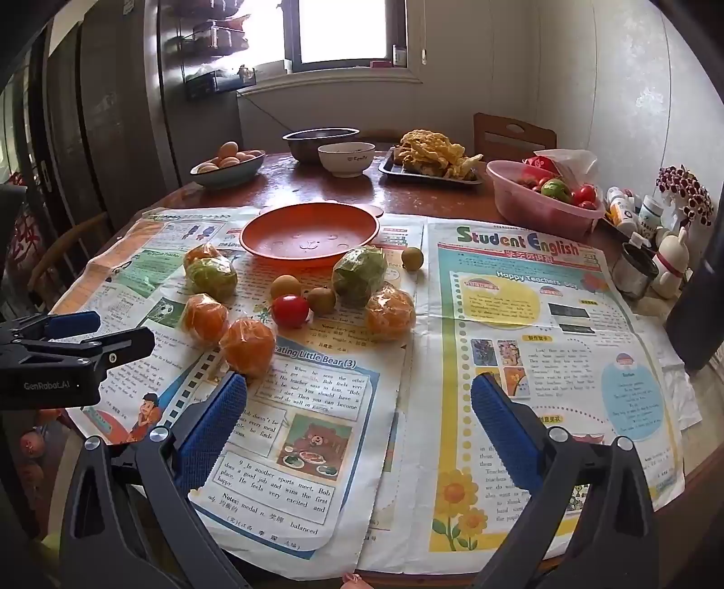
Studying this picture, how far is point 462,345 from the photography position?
205 mm

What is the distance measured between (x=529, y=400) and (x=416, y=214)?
0.294m

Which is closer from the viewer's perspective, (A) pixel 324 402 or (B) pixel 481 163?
(A) pixel 324 402

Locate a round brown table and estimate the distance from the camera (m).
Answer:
(317, 190), 0.460 m

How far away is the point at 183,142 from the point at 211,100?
0.917ft

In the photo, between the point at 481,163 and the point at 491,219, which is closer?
the point at 491,219

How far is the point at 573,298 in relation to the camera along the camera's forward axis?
239 mm

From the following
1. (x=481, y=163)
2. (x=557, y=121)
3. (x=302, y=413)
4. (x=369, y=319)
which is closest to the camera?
(x=302, y=413)

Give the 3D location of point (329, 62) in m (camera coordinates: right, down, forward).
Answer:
(-0.147, -1.172, 0.999)

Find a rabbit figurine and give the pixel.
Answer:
(672, 263)

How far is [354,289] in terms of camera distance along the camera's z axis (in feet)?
0.714

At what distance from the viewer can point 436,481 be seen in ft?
0.431

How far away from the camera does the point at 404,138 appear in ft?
1.690

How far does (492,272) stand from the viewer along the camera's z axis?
0.899ft

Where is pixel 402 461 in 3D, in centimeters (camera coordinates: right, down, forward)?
(2.6, 9.5, 14.2)

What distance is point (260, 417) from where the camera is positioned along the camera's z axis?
16.3 cm

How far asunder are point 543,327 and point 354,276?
177 millimetres

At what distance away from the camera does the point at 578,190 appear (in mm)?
325

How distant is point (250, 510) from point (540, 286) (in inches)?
12.72
